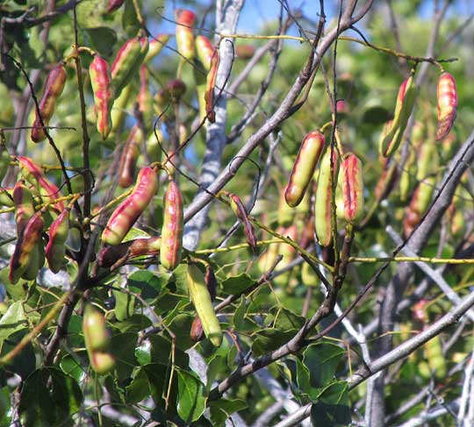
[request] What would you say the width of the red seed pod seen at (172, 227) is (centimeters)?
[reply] 1.3 centimetres.
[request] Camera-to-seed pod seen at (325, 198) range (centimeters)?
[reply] 92.0 centimetres.
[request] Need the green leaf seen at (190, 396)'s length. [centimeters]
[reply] 3.7 centimetres.
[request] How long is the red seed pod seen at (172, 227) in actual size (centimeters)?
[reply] 6.0 centimetres.
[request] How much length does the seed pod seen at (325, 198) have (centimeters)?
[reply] 7.1 centimetres.
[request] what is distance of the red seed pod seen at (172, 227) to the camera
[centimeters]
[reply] 87.0 centimetres.
